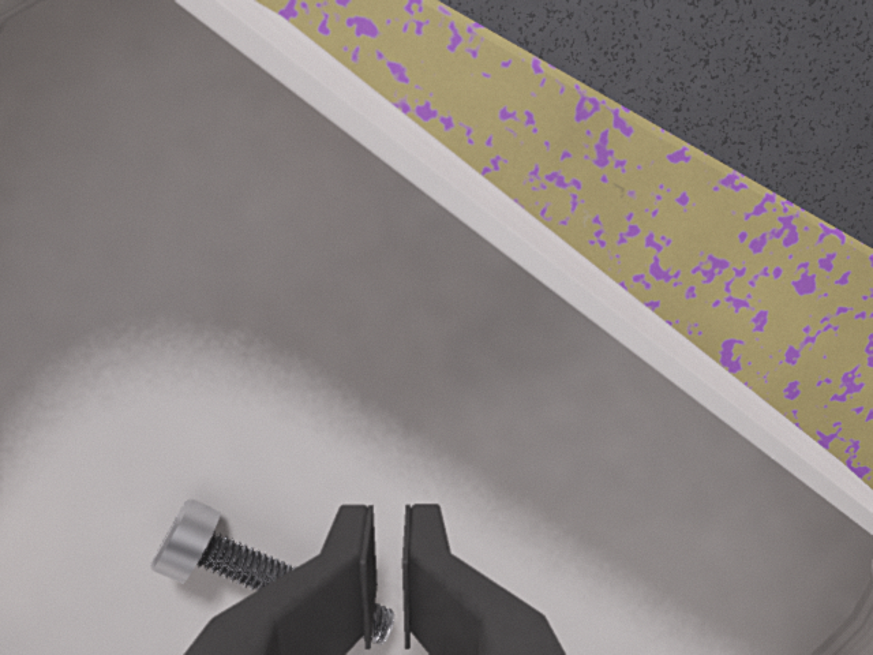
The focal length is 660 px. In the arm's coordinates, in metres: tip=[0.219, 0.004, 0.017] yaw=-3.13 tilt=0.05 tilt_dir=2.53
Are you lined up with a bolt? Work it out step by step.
Bolt: pixel (229, 558)
Spot straight below the gripper: (393, 469)
Error right in the picture ≈ -0.041 m
Error up in the picture ≈ -0.017 m
Picture right, in the arm's axes = (cos(yaw), sin(yaw)) = (cos(-3.13), sin(-3.13)) = (-1.000, -0.012)
Picture up, in the arm's axes = (-sin(yaw), cos(yaw)) = (0.012, -1.000)
Move = error right × picture right + error up × picture up = -0.041 × (-1.000, -0.012) + (-0.017) × (0.012, -1.000) = (0.041, 0.017) m
Target = tip + move = (0.219, 0.004) + (0.041, 0.017) = (0.260, 0.021) m
Length of the move = √(0.041² + 0.017²) = 0.044 m
Lined up (within 0.02 m)? 0.044 ≥ 0.02, so no
